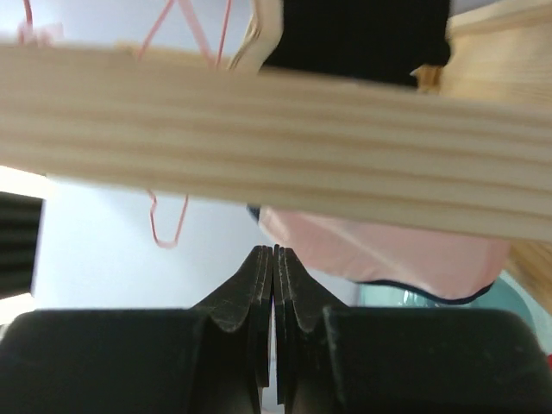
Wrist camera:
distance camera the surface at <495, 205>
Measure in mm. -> 116 mm.
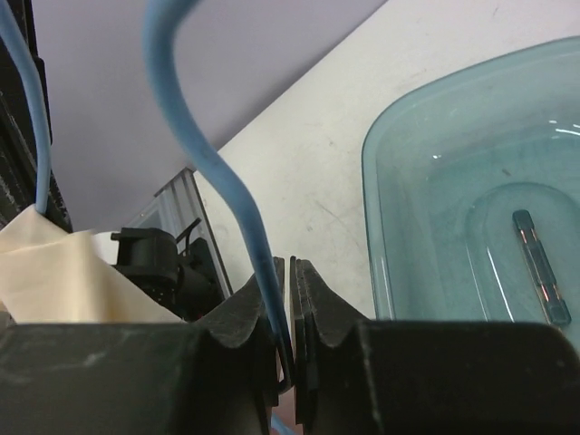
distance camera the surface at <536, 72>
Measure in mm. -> 331 mm.
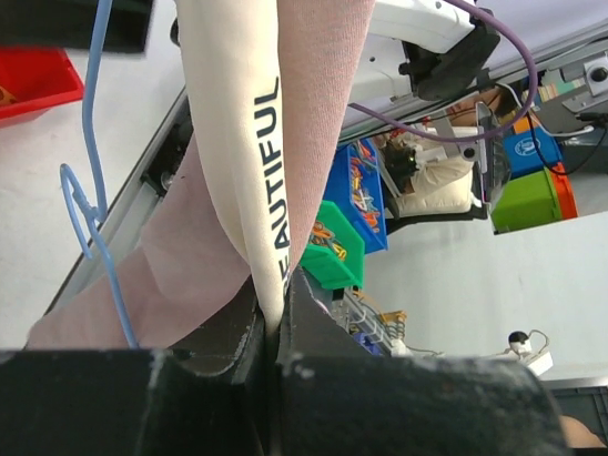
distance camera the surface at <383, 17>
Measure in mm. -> 386 mm.
